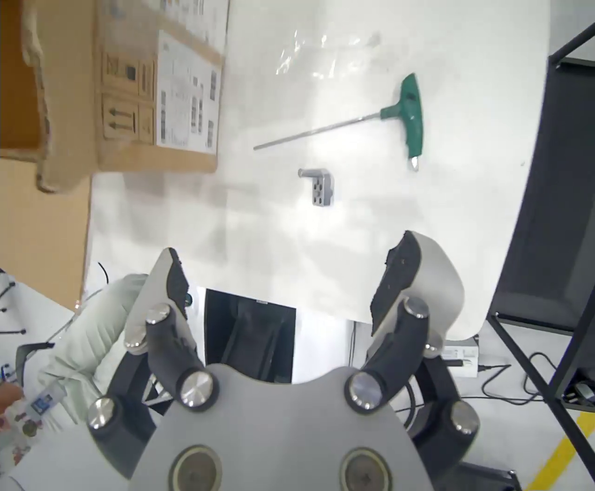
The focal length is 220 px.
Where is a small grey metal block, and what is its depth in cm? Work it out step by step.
Location: (322, 186)
Edges: (315, 169), (315, 205)
Span in the image = 205 - 169 = 36 px
True span ≈ 4.2 cm
Distance from the camera = focal length * true span / span in the image = 220 * 4.2 / 36 = 25.7 cm
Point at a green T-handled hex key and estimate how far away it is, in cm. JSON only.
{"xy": [411, 116], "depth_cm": 20.5}
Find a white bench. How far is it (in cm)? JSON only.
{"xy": [273, 211], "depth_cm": 29.7}
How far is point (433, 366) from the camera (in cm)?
7.7
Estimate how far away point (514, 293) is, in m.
0.633
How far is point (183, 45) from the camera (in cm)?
20.1
